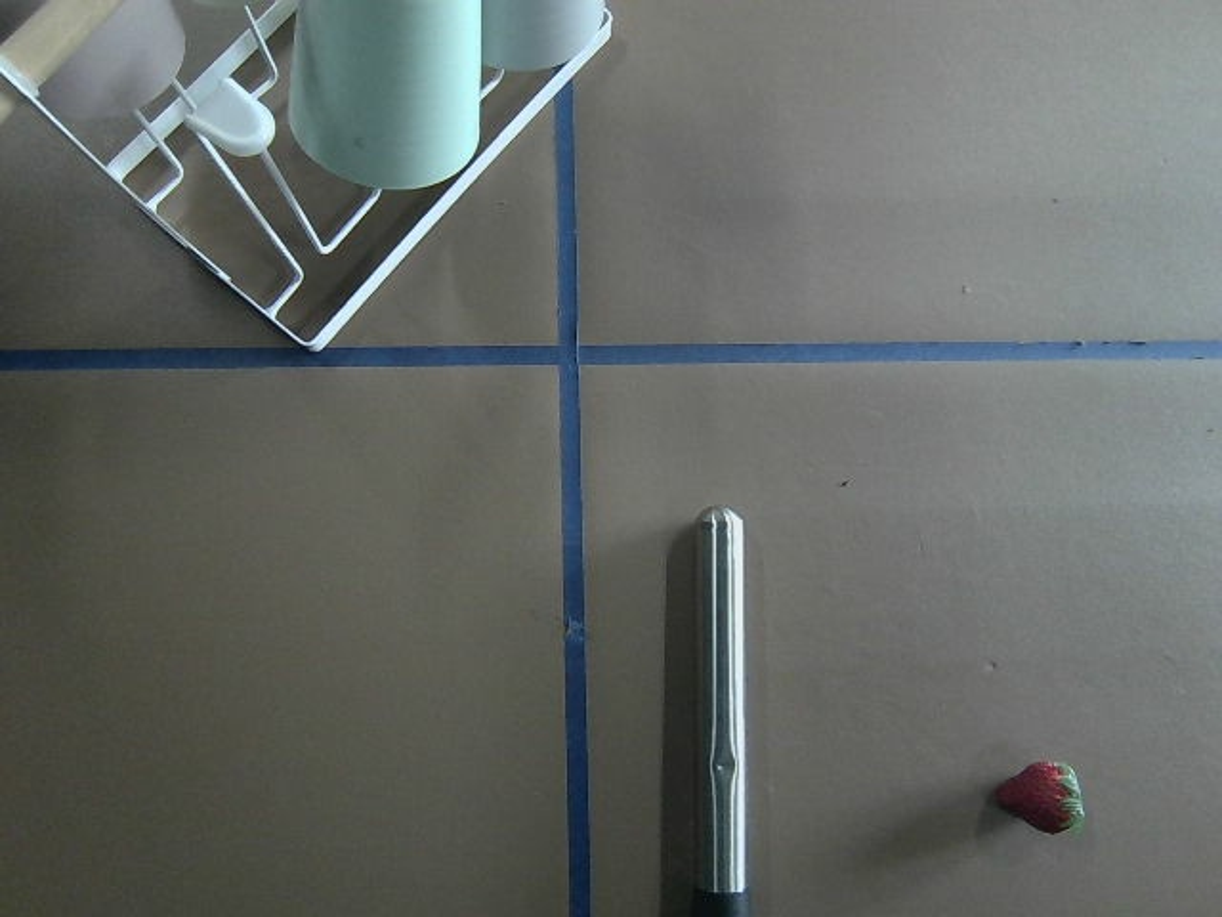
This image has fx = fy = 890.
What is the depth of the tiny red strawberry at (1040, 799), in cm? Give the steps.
Real span ≈ 3.4 cm
Edges: (1007, 809), (1080, 787)
Span in pixels = sqrt((1080 - 1007)^2 + (809 - 787)^2) = 76 px
Depth = focal length * real span / span in pixels = 890 * 3.4 / 76 = 39.8 cm
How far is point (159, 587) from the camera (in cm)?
41.1
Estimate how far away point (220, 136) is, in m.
0.28
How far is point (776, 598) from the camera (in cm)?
43.2
